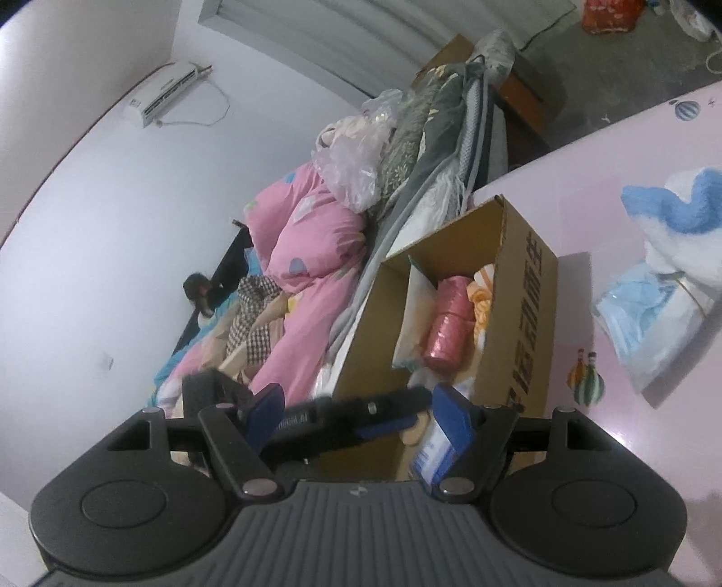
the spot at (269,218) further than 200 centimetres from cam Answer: no
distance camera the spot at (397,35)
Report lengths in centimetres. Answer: approximately 207.4 centimetres
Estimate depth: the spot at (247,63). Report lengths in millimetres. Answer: approximately 2321 millimetres
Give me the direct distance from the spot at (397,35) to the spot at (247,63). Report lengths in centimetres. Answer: approximately 133.8 centimetres
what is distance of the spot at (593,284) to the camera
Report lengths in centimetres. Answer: approximately 27.0 centimetres
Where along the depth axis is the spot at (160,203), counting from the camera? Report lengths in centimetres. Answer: approximately 216.3 centimetres
